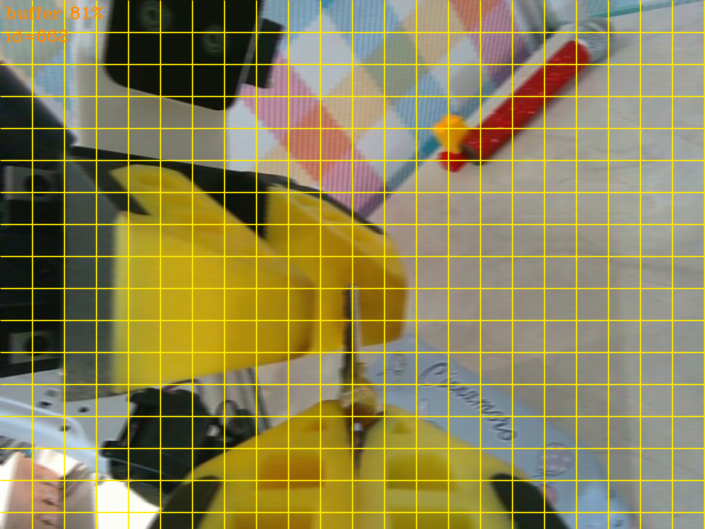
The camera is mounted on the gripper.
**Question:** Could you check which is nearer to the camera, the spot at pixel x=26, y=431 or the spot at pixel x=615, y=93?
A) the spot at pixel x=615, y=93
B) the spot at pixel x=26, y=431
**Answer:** B

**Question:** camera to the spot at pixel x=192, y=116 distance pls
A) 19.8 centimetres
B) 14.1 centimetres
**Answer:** B

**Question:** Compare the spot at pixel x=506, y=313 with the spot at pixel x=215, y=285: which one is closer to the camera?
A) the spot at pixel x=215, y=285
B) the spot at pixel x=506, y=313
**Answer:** A

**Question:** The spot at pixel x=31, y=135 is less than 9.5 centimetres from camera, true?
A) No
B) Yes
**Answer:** A

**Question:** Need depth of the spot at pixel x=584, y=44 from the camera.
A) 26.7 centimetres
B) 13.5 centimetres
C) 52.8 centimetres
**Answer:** C

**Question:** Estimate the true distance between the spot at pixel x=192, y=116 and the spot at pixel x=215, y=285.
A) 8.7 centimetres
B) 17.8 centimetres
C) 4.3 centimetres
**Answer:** A

